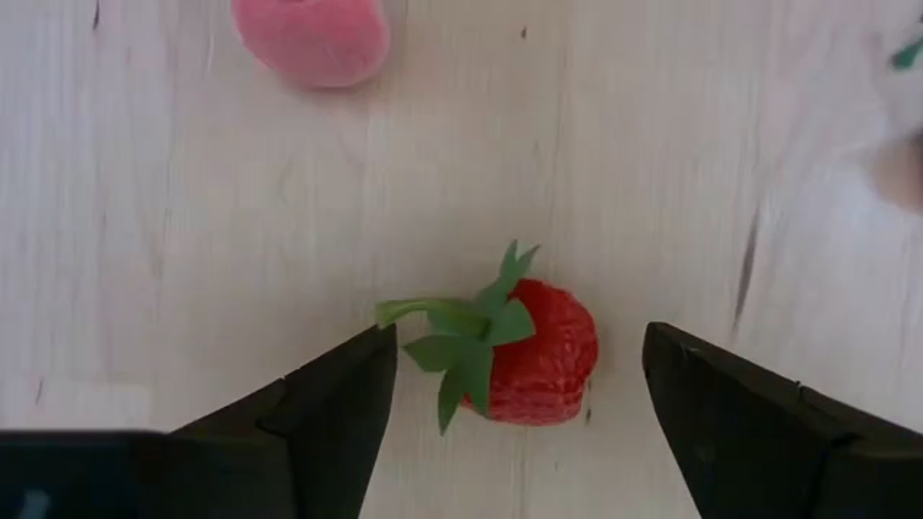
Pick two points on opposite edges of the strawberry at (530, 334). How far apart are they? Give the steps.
Actual span ≈ 3.3 cm
Edge pixels: (444, 375), (585, 309)
Span in pixels = sqrt((585 - 444)^2 + (375 - 309)^2) = 156 px
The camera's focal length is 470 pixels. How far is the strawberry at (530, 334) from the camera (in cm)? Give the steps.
Depth = focal length * actual span / span in pixels = 470 * 3.3 / 156 = 9.9 cm
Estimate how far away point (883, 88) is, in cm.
12.2
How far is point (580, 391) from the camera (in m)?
0.099
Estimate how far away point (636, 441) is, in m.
0.118
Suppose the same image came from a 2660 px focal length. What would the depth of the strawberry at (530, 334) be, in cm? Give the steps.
Depth = focal length * actual span / span in pixels = 2660 * 3.3 / 156 = 56.3 cm
